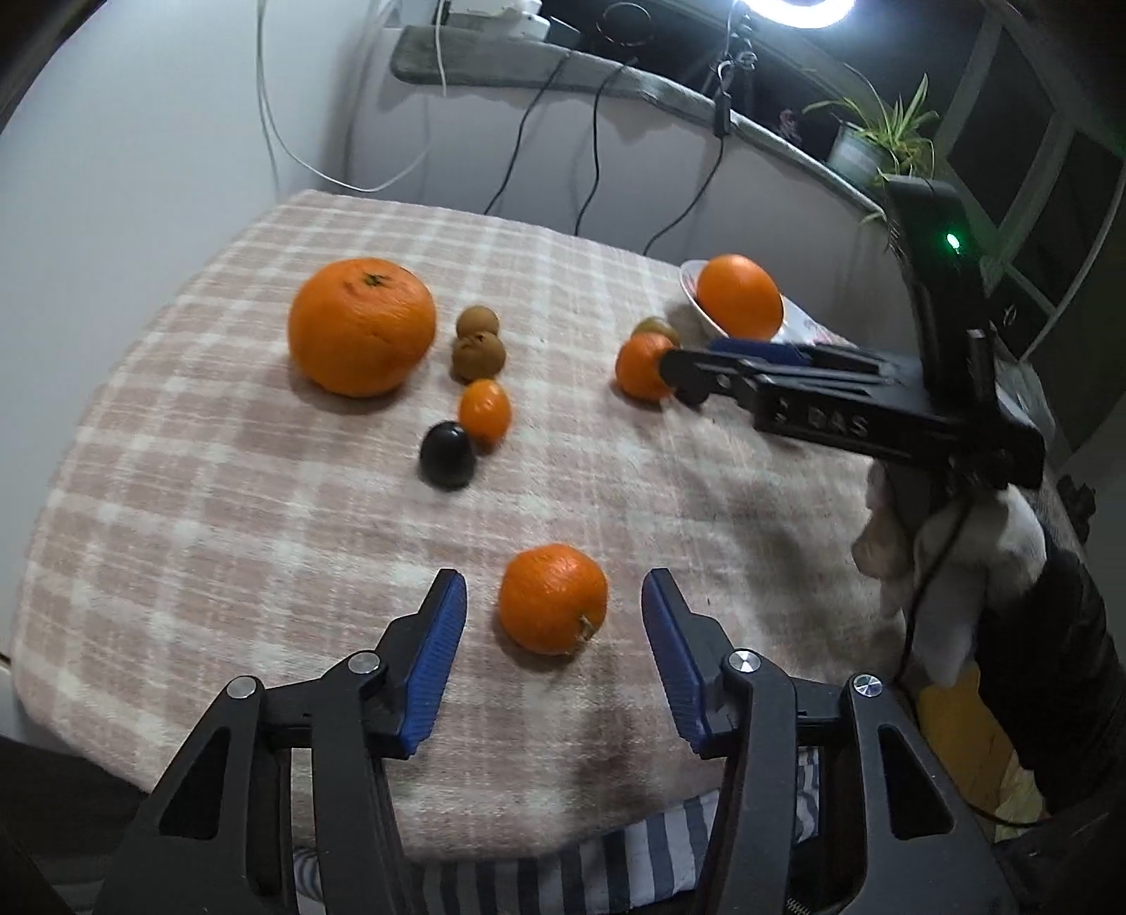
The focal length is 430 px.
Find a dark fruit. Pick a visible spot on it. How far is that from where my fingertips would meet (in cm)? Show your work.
Where the fingertips would meet: at (554, 580), depth ≈ 13.1 cm
Dark fruit: at (447, 459), depth ≈ 16.6 cm
Forward = object depth − fingertip depth = 16.6 − 13.1 = 3.5 cm
Right of the fingertips ≈ -4.2 cm
Down from the fingertips ≈ -3.8 cm
Total distance = √(forward² + right² + down²) = √(3.5² + (-4.2)² + (-3.8)²) = 6.7 cm
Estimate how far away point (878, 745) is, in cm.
4.7
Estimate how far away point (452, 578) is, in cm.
11.0
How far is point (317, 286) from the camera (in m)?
0.156
